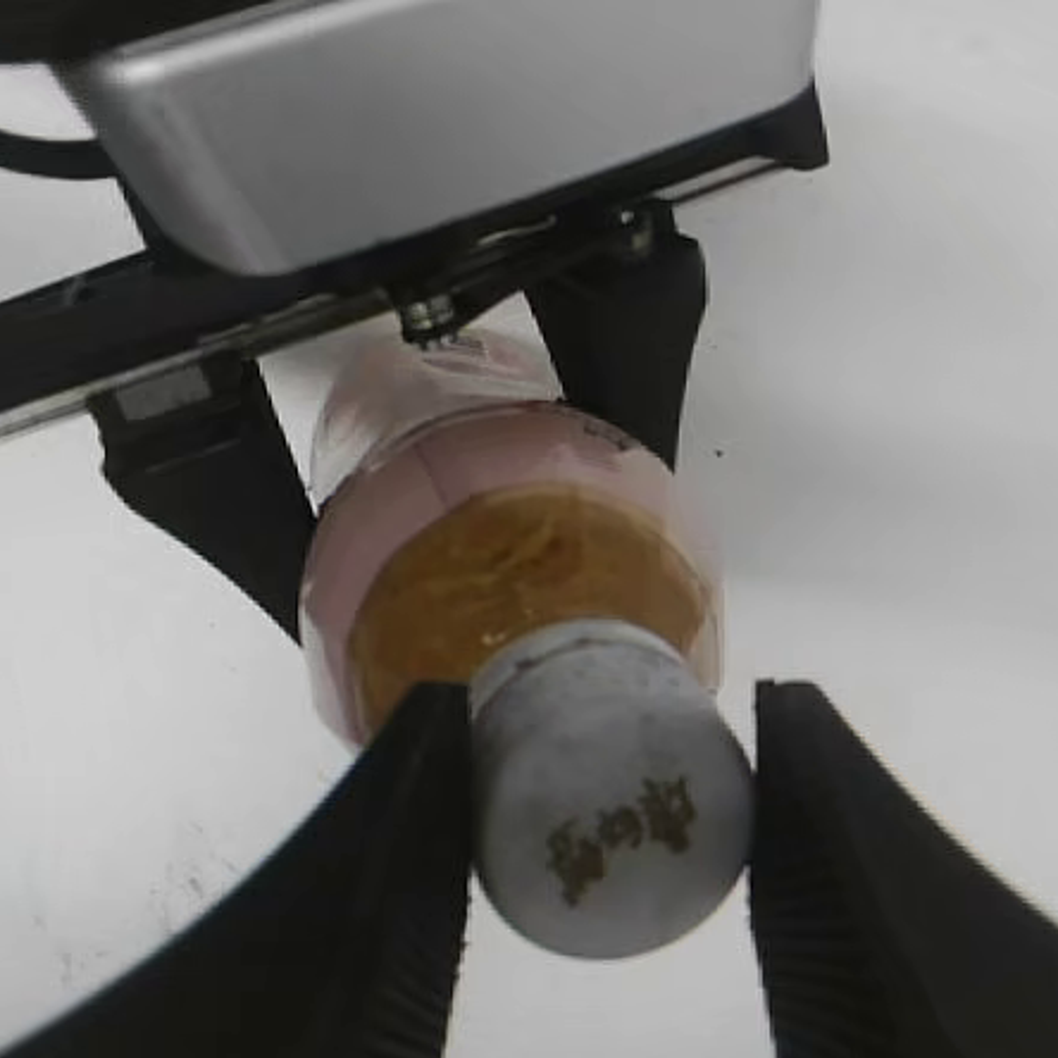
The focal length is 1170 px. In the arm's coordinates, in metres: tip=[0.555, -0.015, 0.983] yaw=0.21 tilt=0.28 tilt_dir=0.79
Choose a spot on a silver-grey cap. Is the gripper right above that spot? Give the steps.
Silver-grey cap: at (611, 820)
Going straight down, the gripper lands at: (617, 774)
Error right in the picture: about -0.005 m
Error up in the picture: about 0.004 m
Picture right, in the arm's axes = (cos(yaw), sin(yaw)) = (cos(0.21), sin(0.21)) = (0.978, 0.208)
Picture up, in the arm's axes = (-sin(yaw), cos(yaw)) = (-0.208, 0.978)
Move = error right * picture right + error up * picture up = -0.005 * (0.978, 0.208) + 0.004 * (-0.208, 0.978) = (-0.006, 0.003) m
New position = tip + move = (0.555, -0.015) + (-0.006, 0.003) = (0.549, -0.012) m
Distance to move = sqrt((-0.006)^2 + 0.003^2) = 0.007 m
Lined up (within 0.02 m)? 0.007 < 0.02, so yes
